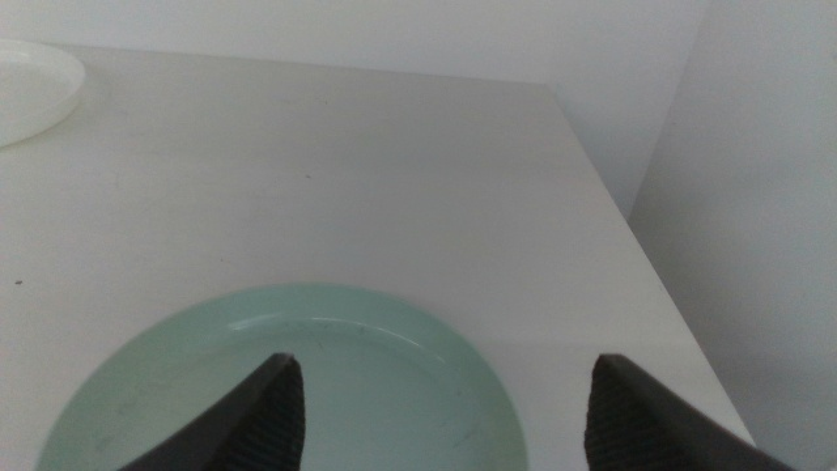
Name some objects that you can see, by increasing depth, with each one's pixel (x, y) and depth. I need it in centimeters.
1. light green plate: [389, 385], 27.4 cm
2. white plate: [41, 85], 49.4 cm

